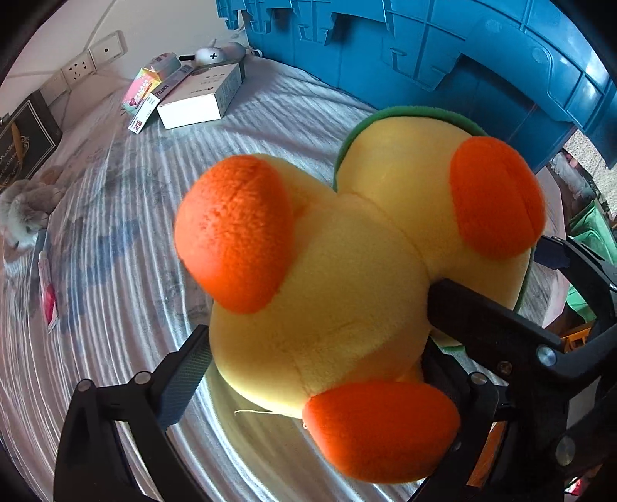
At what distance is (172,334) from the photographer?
0.372 ft

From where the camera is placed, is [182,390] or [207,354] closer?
[182,390]

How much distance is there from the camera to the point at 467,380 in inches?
2.38

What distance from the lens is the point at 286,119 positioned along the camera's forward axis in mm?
195

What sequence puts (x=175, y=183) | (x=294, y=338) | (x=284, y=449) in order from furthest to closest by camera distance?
(x=175, y=183), (x=284, y=449), (x=294, y=338)

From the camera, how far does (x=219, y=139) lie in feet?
0.596

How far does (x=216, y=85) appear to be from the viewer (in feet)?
0.591

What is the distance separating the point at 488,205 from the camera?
0.172ft

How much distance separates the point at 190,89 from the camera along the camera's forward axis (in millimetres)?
180

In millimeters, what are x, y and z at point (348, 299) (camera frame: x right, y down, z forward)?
(11, 10, 62)

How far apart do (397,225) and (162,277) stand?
0.435 ft

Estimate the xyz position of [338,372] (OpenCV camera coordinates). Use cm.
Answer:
(0.9, 3.1, 6.0)

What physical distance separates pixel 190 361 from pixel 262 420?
0.049m

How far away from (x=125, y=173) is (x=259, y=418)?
237 millimetres

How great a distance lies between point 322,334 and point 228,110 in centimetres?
24.8

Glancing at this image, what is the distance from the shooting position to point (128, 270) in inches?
5.06

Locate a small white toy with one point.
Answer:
(212,55)

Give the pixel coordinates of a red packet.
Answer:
(48, 301)

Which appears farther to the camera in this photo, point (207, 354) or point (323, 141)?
point (323, 141)
